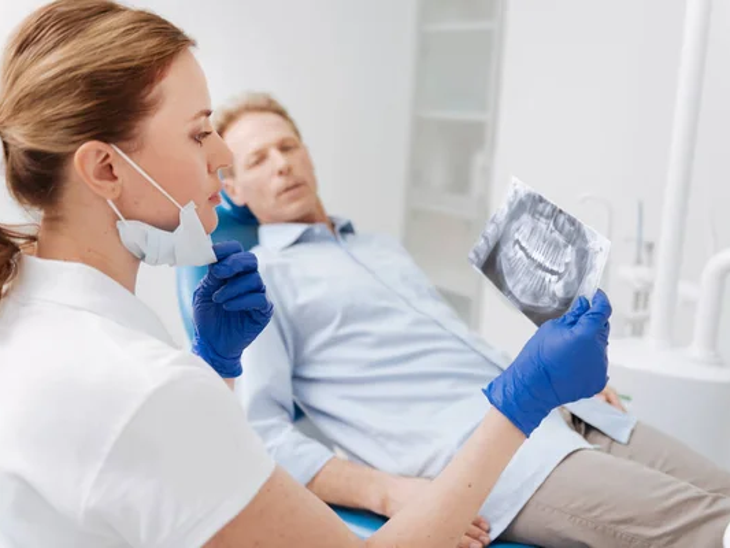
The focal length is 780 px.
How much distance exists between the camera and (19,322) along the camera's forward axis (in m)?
0.78

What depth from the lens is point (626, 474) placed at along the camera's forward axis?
118 centimetres

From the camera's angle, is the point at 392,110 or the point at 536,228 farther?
the point at 392,110

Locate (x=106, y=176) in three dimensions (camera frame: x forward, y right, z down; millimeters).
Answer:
(818, -271, -103)

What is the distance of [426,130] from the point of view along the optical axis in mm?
3136

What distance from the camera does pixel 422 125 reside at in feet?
10.3

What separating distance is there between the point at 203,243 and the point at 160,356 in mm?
224

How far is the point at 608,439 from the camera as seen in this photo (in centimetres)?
141

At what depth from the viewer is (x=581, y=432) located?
143cm

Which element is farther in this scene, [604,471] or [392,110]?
[392,110]

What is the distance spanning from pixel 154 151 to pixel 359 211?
2256mm

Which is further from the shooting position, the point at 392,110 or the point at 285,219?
the point at 392,110

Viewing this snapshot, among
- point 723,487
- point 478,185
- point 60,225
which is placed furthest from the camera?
point 478,185

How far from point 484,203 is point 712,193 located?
95 centimetres

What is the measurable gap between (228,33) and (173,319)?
951 millimetres

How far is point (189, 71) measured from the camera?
86 cm

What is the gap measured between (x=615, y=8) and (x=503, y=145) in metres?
0.59

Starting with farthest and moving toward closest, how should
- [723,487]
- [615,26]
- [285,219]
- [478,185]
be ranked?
[478,185]
[615,26]
[285,219]
[723,487]

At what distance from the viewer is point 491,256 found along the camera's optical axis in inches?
46.2

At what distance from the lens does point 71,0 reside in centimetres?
84

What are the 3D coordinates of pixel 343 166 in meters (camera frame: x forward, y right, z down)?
(2.99, -0.08, -0.41)

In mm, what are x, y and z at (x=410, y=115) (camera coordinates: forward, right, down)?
(3103, 181, -633)

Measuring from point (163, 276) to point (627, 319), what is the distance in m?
1.41
